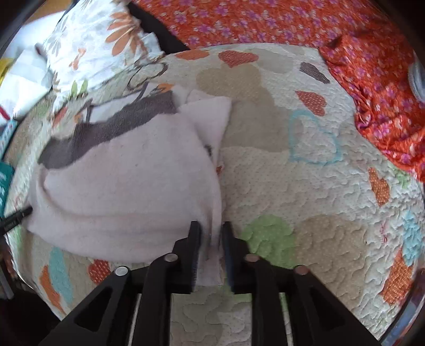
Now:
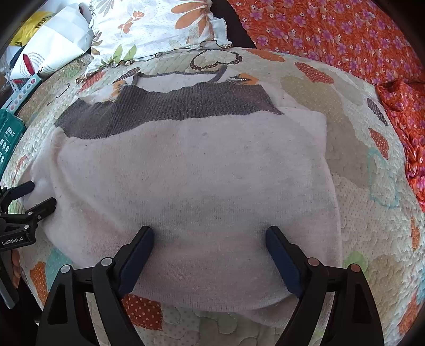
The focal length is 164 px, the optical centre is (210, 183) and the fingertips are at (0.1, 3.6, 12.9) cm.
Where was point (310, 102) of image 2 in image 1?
[223, 87]
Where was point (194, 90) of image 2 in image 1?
[121, 114]
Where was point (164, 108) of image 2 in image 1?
[101, 134]
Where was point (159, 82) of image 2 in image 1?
[103, 111]
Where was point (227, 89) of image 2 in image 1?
[142, 104]
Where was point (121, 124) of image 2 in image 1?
[78, 153]
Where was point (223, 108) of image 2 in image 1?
[134, 123]
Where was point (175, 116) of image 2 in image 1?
[106, 139]
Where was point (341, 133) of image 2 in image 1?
[254, 106]
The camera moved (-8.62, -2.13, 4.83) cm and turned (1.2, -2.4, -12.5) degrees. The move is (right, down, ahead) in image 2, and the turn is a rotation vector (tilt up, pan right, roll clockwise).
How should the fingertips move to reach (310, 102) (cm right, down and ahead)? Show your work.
Match in image 1: (223, 87)
Lens distortion: too large to triangulate
Depth by eye ≈ 18.6 cm
Right of the camera ≈ 14.9 cm
Down from the camera ≈ -12.0 cm
Offset = (right, down, depth) - fingertips = (14.9, -12.0, 18.6) - (0.1, 3.6, 12.9) = (14.8, -15.6, 5.7) cm
Between the fingers? no
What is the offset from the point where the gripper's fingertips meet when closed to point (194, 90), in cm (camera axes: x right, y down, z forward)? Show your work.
Match in image 1: (121, 114)
Lens distortion: too large to triangulate
Depth by eye ≈ 16.9 cm
Right of the camera ≈ -1.8 cm
Down from the camera ≈ -10.8 cm
Offset = (right, down, depth) - fingertips = (-1.8, -10.8, 16.9) - (0.1, 3.6, 12.9) = (-1.9, -14.4, 4.0) cm
Between the fingers? no
